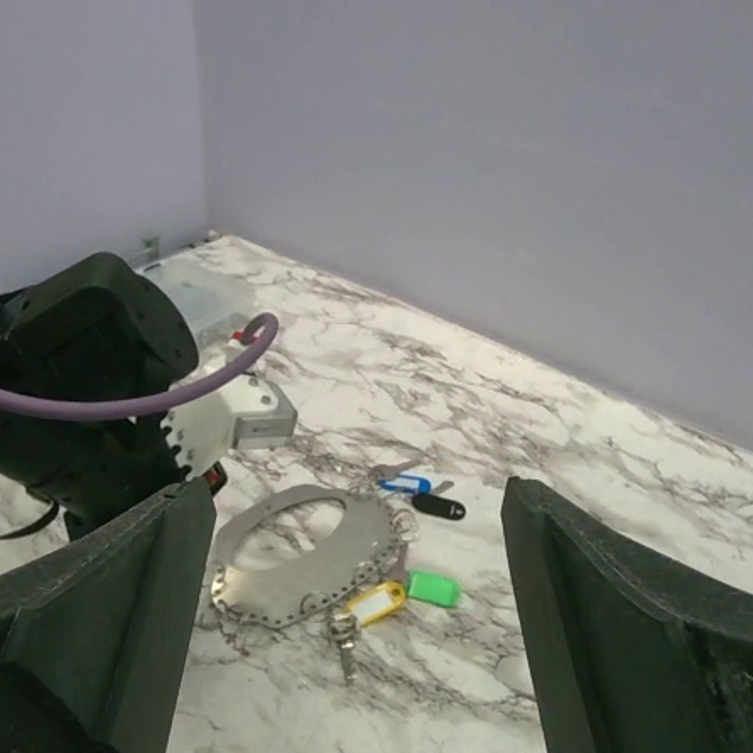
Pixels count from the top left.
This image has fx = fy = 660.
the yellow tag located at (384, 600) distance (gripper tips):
38 centimeters
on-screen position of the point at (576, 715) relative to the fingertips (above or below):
Below
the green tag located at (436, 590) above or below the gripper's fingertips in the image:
Below
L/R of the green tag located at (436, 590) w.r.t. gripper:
Right
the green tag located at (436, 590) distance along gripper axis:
14 centimeters
